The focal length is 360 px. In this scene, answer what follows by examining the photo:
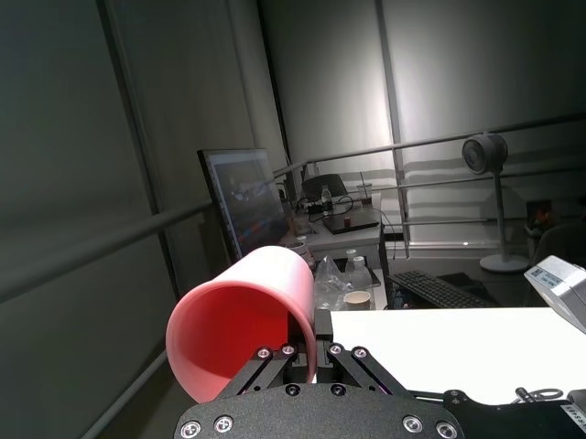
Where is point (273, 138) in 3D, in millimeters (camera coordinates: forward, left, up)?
(2902, 135, 650)

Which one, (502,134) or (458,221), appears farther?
(458,221)

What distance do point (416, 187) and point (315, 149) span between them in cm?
88.2

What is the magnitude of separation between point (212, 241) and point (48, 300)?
87.5cm

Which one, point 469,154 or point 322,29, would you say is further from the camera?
point 322,29

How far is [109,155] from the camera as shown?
3.637 ft

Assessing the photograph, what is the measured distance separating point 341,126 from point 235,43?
106.0 cm

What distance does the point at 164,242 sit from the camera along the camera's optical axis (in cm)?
131.2

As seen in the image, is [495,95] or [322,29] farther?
[322,29]

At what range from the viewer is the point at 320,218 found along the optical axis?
1946 mm

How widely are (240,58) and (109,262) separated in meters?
1.782

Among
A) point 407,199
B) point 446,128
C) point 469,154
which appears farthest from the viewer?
point 407,199

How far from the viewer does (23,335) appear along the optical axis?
30.19 inches

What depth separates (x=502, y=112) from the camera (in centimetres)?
248.9

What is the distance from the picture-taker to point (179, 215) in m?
1.070

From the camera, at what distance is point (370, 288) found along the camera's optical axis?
43.16 inches

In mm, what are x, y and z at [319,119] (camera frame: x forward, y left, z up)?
(2965, -240, 824)

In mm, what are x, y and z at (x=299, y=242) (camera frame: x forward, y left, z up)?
(1159, -32, -77)

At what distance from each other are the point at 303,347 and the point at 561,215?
10.052 ft

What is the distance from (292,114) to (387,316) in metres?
2.580

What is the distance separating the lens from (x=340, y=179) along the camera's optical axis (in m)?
2.938

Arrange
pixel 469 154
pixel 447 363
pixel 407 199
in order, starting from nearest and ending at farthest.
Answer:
pixel 447 363
pixel 469 154
pixel 407 199

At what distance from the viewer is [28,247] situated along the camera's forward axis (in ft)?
2.680
